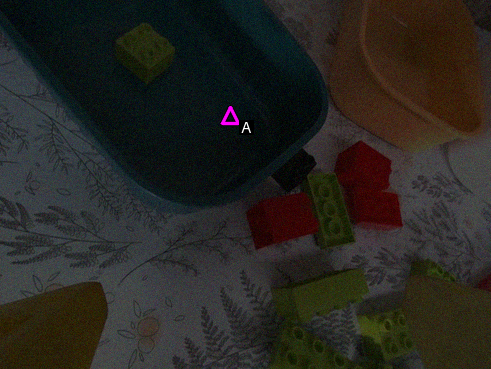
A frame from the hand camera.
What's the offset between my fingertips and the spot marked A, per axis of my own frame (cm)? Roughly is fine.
2 to the left, 1 up and 19 forward
